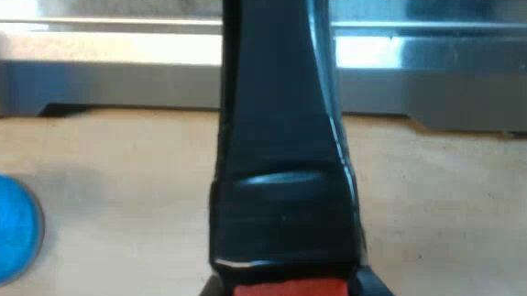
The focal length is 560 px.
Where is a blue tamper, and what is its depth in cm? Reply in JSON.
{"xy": [3, 229], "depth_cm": 23.5}
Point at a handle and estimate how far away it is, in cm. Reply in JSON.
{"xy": [284, 133], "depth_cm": 9.5}
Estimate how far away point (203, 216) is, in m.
0.248
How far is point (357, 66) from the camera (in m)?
0.205
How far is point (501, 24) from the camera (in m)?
0.199
